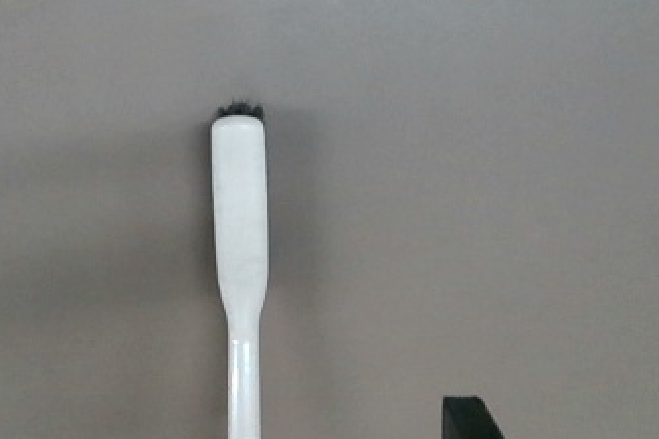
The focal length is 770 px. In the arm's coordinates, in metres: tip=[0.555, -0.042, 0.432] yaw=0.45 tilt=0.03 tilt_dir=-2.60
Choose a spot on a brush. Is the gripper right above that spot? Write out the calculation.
Brush: at (238, 145)
Where the gripper would land: (262, 153)
Gap right in the picture ≈ -0.017 m
Gap up in the picture ≈ 0.007 m
Picture right, in the arm's axes = (cos(yaw), sin(yaw)) = (cos(0.45), sin(0.45)) = (0.900, 0.435)
Picture up, in the arm's axes = (-sin(yaw), cos(yaw)) = (-0.435, 0.900)
Move = gap right × picture right + gap up × picture up = -0.017 × (0.900, 0.435) + 0.007 × (-0.435, 0.900) = (-0.018, -0.001) m
Goal = tip + move = (0.555, -0.042) + (-0.018, -0.001) = (0.537, -0.043) m
Distance to move = √((-0.018)² + (-0.001)²) = 0.018 m
Lined up (within 0.02 m)? 0.018 < 0.02, so yes
